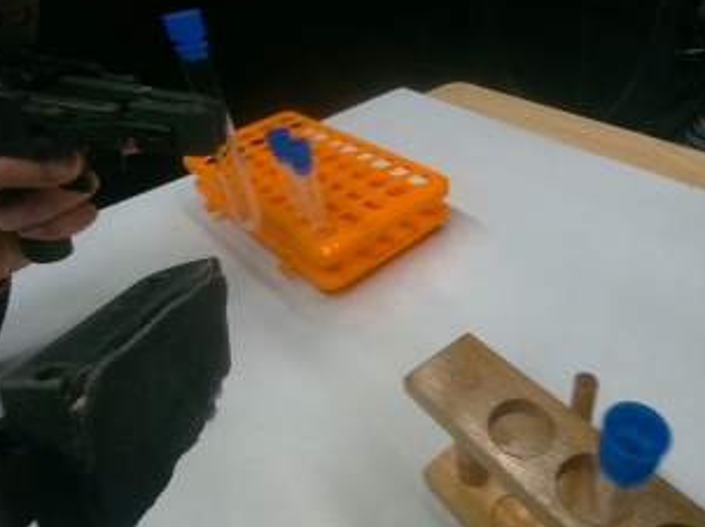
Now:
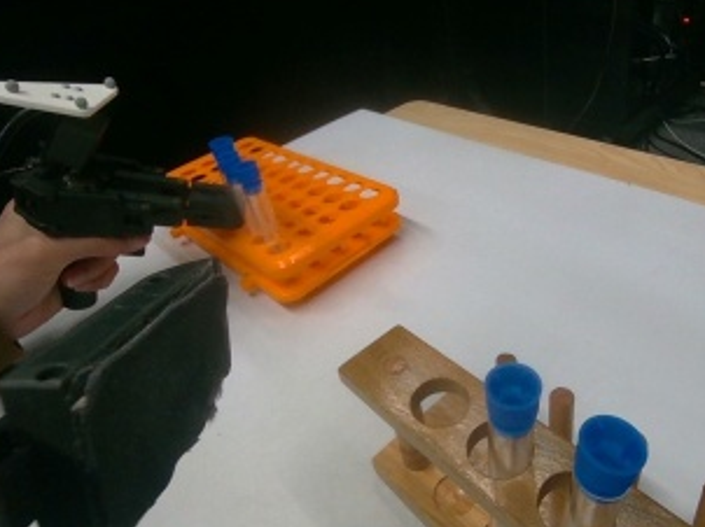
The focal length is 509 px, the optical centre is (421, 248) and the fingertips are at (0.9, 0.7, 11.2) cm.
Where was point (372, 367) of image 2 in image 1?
[441, 378]
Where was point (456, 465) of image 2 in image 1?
[529, 488]
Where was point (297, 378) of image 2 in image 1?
[339, 373]
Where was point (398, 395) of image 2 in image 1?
[472, 414]
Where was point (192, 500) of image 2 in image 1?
[228, 497]
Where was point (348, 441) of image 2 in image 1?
[395, 447]
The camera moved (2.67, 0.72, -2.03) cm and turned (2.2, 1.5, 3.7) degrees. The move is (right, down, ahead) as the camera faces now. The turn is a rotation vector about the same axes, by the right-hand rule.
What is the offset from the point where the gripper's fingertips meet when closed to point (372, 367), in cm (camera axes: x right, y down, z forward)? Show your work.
Match in image 1: (441, 378)
Lens distortion: small
Corrected for the turn = (441, 378) rotated by (-2.2, -1.5, -3.7) degrees = (437, 398)
Disparity in x = 437 - 372 = 65 px
Pixels from centre = 437 - 421 = 16 px
Depth = (focal length * move right - pixels from centre * move ahead) / disparity = (509 * 2.67 - 16 * (-2.03)) / 65 = (1359.03 - (-32.48)) / 65 = 1391.51 / 65 = 21.4 cm
Right of the camera = (x - centre x) * depth / focal length = (372 - 421) * 21.4 / 509 = -2.1 cm
Down from the camera = (y - centre y) * depth / focal length = (367 - 248) * 21.4 / 509 = 5.0 cm
From the fingertips = (right, down, depth) - fingertips = (-2.1, 5.0, 21.4) - (0.9, 0.7, 11.2) = (-3.0, 4.3, 10.2) cm
Is that point where the fingertips would close? no
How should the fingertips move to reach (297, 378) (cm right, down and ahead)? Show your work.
Match in image 1: (339, 373)
Lens distortion: small
Corrected for the turn = (339, 373) rotated by (-2.2, -1.5, -3.7) degrees = (333, 400)
Disparity in x = 333 - 297 = 36 px
Pixels from centre = 333 - 421 = -88 px
Depth = (focal length * move right - pixels from centre * move ahead) / disparity = (509 * 2.67 - (-88) * (-2.03)) / 36 = (1359.03 - 178.64) / 36 = 1180.39 / 36 = 32.8 cm
Right of the camera = (x - centre x) * depth / focal length = (297 - 421) * 32.8 / 509 = -8.0 cm
Down from the camera = (y - centre y) * depth / focal length = (378 - 248) * 32.8 / 509 = 8.4 cm
From the fingertips = (right, down, depth) - fingertips = (-8.0, 8.4, 32.8) - (0.9, 0.7, 11.2) = (-8.9, 7.7, 21.6) cm
Is that point where the fingertips would close? no
